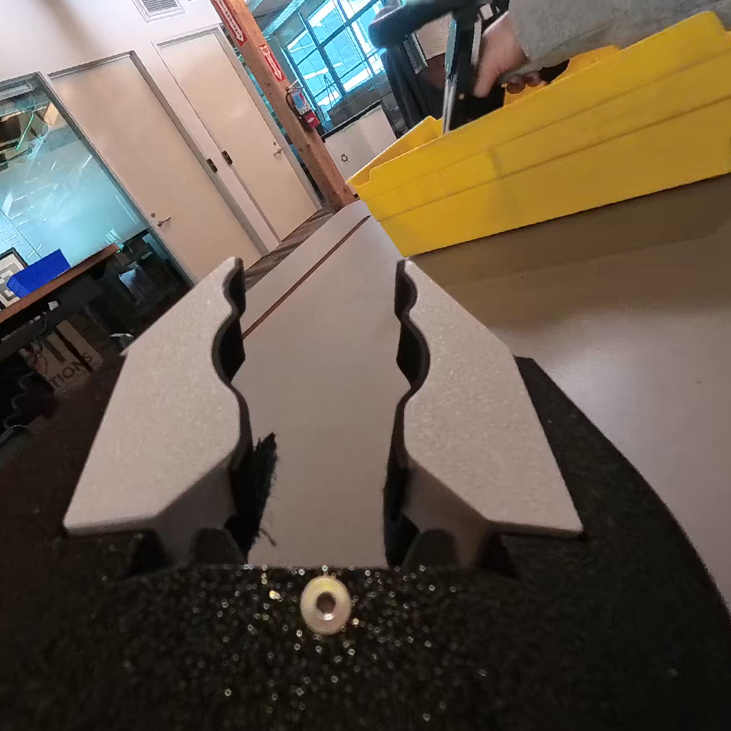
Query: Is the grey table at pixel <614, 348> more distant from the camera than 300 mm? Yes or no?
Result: no
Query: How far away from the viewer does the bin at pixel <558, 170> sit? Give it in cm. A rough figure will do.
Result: roughly 32 cm
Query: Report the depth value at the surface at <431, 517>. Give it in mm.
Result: roughly 76 mm
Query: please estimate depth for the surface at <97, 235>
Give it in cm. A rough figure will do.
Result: roughly 345 cm
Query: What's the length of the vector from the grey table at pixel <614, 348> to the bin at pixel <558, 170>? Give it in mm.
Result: roughly 173 mm
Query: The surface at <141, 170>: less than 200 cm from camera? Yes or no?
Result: no
